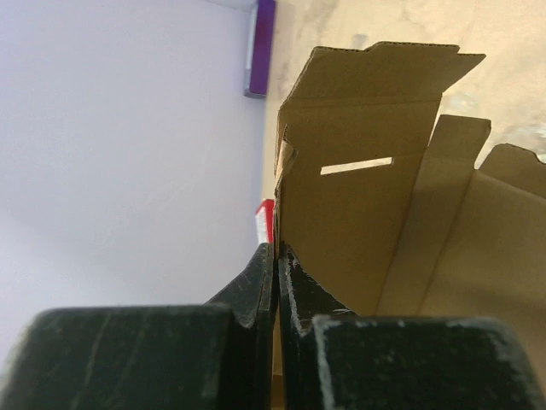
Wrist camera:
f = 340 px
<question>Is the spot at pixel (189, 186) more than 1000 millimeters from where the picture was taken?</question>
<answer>no</answer>
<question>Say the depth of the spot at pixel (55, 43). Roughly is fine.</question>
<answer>605 millimeters</answer>
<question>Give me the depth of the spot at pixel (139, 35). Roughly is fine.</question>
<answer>650 millimeters</answer>
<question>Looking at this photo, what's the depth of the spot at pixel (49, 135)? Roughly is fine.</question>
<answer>604 millimeters</answer>
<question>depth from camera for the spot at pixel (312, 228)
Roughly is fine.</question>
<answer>150 millimeters</answer>
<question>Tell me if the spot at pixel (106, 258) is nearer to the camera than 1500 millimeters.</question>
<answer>yes</answer>
